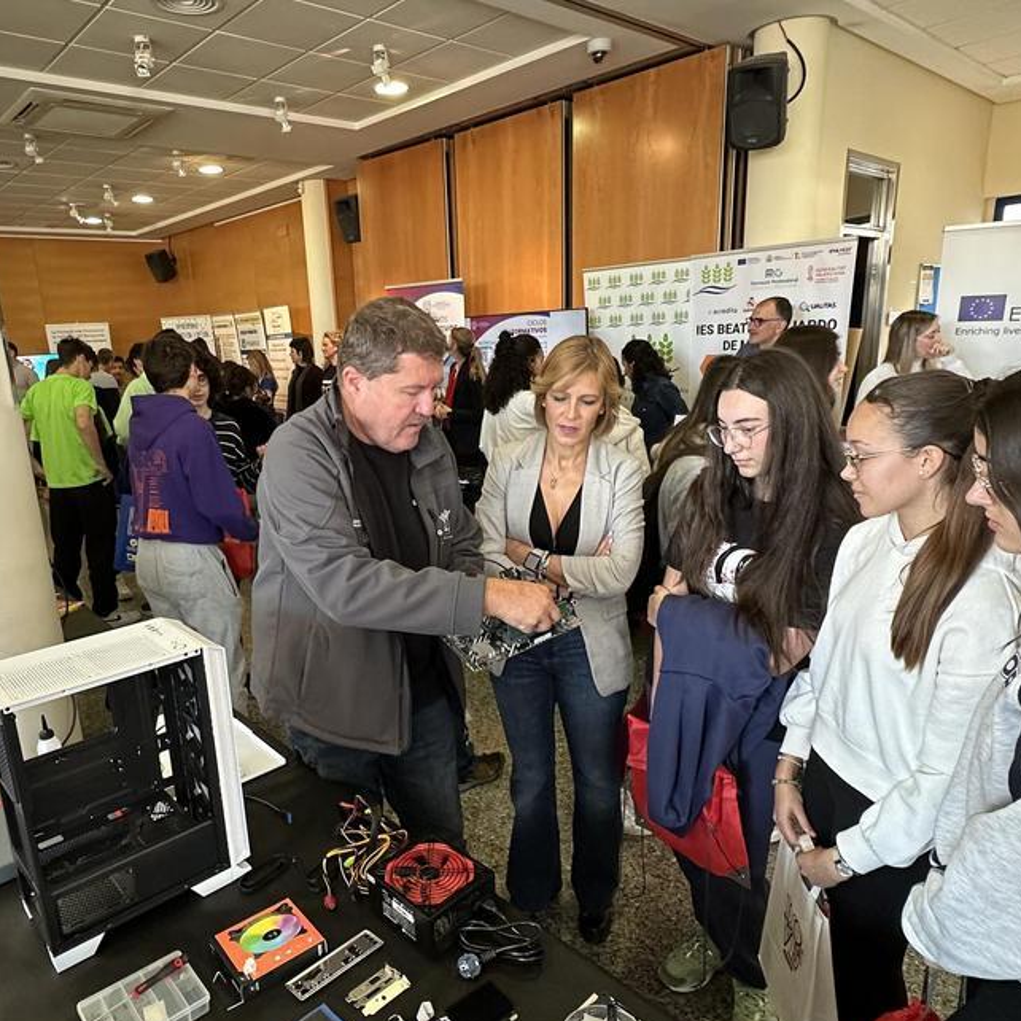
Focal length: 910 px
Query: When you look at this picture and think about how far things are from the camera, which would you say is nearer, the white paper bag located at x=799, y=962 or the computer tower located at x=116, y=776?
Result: the computer tower
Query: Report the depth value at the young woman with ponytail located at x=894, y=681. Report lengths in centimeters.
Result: approximately 137.1 cm
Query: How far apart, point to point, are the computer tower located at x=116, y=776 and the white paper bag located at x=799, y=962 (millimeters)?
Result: approximately 1173 mm
